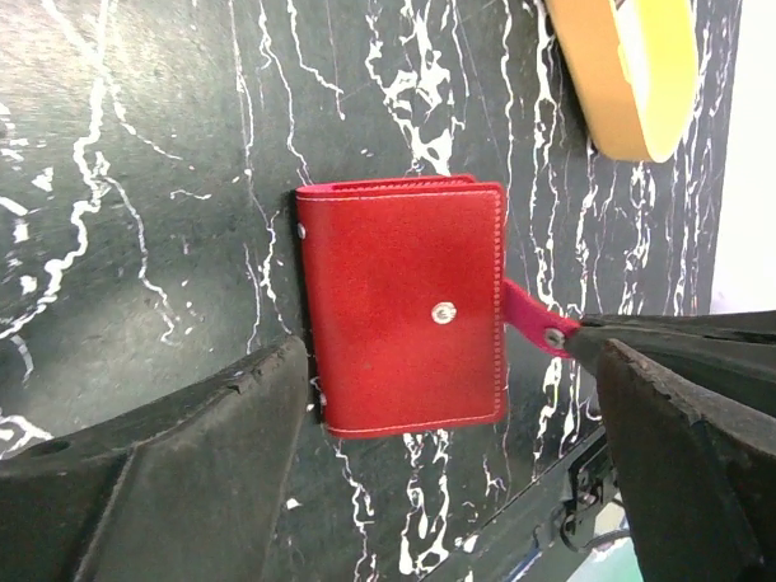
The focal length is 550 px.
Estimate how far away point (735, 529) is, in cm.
7.5
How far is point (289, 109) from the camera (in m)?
0.20
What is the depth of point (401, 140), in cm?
24.9
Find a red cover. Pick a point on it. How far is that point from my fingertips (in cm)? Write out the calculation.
Where the fingertips would meet: at (449, 348), depth ≈ 14.9 cm
Red cover: at (402, 244), depth ≈ 21.0 cm
Forward = object depth − fingertip depth = 21.0 − 14.9 = 6.1 cm
Right of the fingertips ≈ -1.9 cm
Down from the fingertips ≈ -3.2 cm
Total distance = √(forward² + right² + down²) = √(6.1² + (-1.9)² + (-3.2)²) = 7.1 cm
